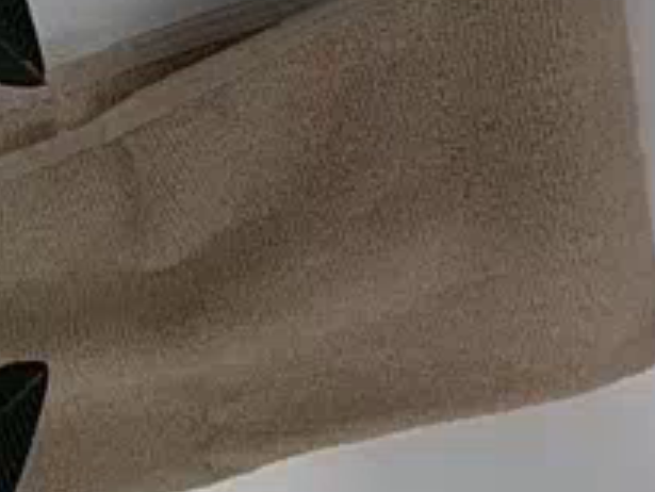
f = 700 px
Tell me if pixel x=298, y=161 is nearer to the camera than 31 cm. True or false?

true

Need depth of pixel x=490, y=330 from the camera. Reply in plain English.

Pixel x=490, y=330 has a depth from the camera of 27.5 cm.

Determine whether pixel x=599, y=91 is positioned at a distance of less than 20 cm from the camera. True or false?

false

In three-dimensional space, how far apart are pixel x=599, y=91 and pixel x=576, y=416? Reply in plain English.

The actual distance between pixel x=599, y=91 and pixel x=576, y=416 is close to 14.4 cm.

Work out how far pixel x=448, y=282 is from the camera's viewpoint. Reply in plain English.

The distance between the lens and pixel x=448, y=282 is 26.7 cm.

Depth estimate for pixel x=429, y=384, please. Reply in plain English.

The estimated depth of pixel x=429, y=384 from the camera is 28.2 cm.

